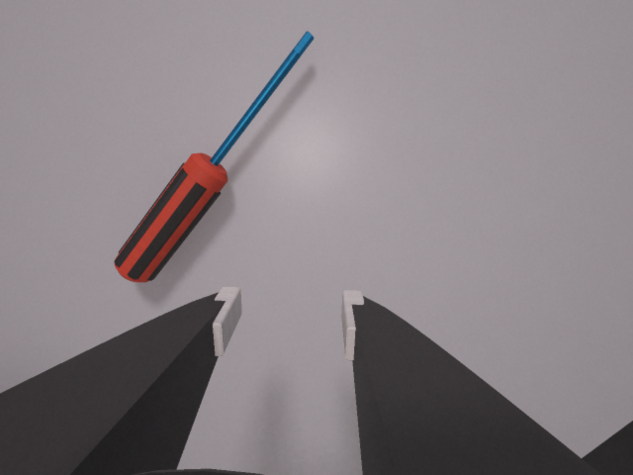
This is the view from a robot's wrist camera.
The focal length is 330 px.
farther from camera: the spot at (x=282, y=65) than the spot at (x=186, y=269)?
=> No
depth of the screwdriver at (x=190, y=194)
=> Roughly 164 mm
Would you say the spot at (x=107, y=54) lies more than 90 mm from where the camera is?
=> Yes
